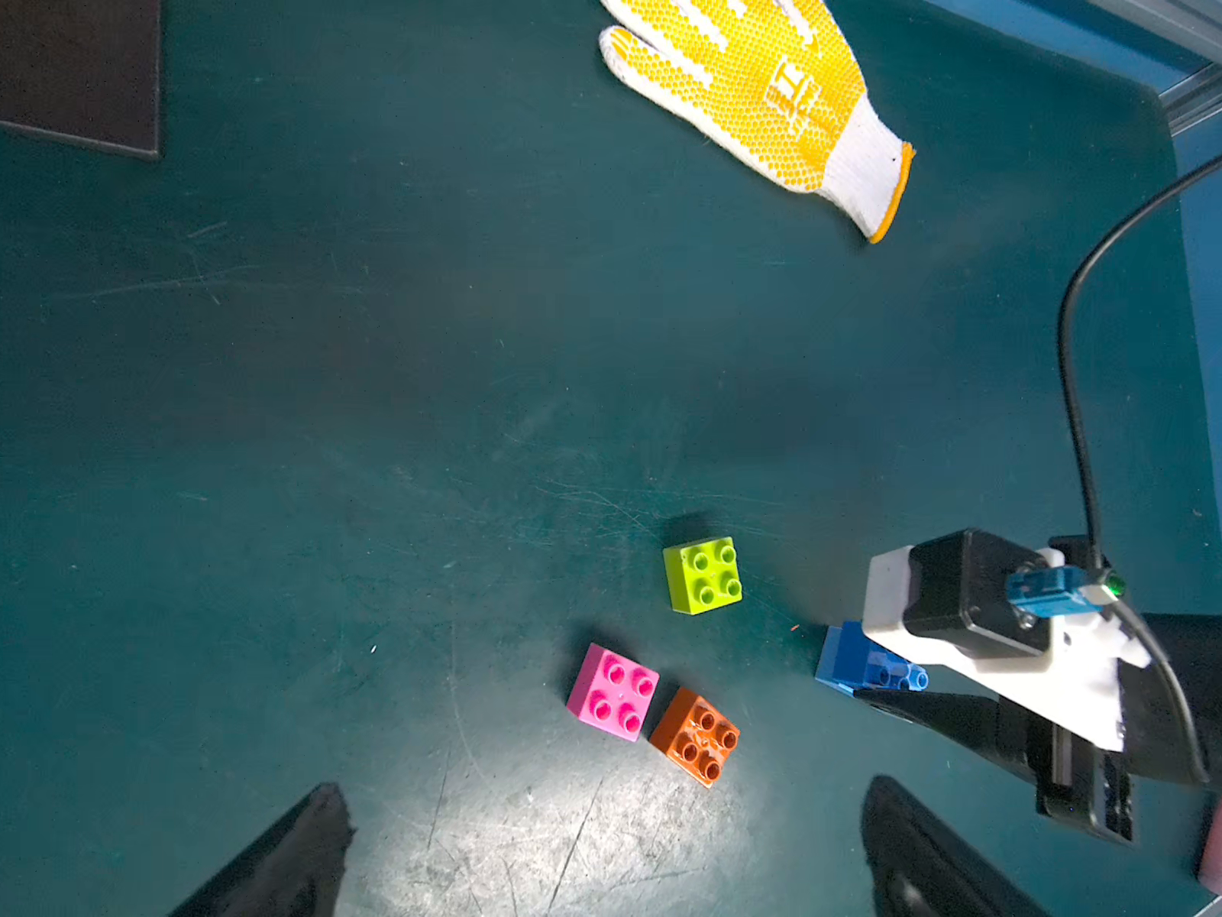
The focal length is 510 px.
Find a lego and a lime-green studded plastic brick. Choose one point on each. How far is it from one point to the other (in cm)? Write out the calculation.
Lego: pixel (611, 695), depth ≈ 23.4 cm
Lime-green studded plastic brick: pixel (703, 562), depth ≈ 25.7 cm
Offset in the image plane ≈ 7.0 cm
Depth offset = 25.7 − 23.4 = 2.3 cm
Distance = √(offset in the image plane² + depth offset²) = √(7.0² + 2.3²) = 7.4 cm
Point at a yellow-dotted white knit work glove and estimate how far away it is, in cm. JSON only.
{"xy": [748, 68], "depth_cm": 29.0}
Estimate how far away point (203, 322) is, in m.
0.199
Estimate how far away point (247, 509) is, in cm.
20.1
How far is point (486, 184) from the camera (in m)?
0.243
